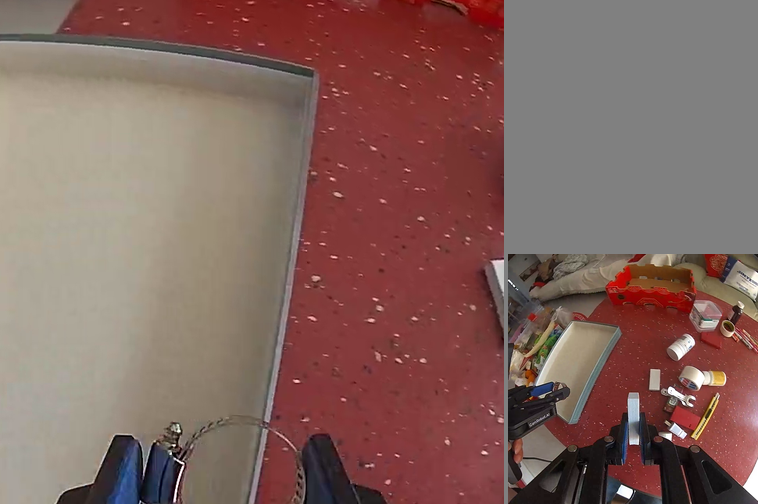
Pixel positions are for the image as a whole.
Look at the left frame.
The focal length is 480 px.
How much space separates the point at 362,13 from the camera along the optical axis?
0.34 m

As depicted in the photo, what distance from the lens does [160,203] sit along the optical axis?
251 millimetres

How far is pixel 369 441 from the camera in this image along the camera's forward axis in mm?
219

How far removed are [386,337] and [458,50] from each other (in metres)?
0.25

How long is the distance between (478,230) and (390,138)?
0.08m

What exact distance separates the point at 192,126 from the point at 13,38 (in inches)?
5.22

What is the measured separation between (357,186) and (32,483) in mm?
235

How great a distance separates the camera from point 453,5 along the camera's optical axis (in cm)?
35.2

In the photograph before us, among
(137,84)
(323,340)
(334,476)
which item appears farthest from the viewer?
(137,84)

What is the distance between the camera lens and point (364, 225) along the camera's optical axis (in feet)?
0.87

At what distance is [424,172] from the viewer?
285 millimetres

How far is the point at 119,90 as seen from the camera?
0.917 ft

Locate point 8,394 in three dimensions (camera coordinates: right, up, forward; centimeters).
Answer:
(-11.8, -6.6, 20.4)

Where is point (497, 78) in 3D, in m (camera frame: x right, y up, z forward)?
(0.197, 0.146, 0.334)

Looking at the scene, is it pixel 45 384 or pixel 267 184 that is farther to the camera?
pixel 267 184

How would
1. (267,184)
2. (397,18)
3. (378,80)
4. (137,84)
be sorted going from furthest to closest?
(397,18)
(378,80)
(137,84)
(267,184)

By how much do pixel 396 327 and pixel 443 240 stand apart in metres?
0.06

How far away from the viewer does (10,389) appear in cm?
20.5

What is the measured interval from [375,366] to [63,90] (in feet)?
0.80

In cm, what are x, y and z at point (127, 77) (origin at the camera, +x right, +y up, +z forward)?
(-7.6, 11.2, 28.2)

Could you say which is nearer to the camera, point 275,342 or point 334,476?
point 334,476

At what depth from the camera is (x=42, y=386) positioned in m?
0.21

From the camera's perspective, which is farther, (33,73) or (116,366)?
(33,73)
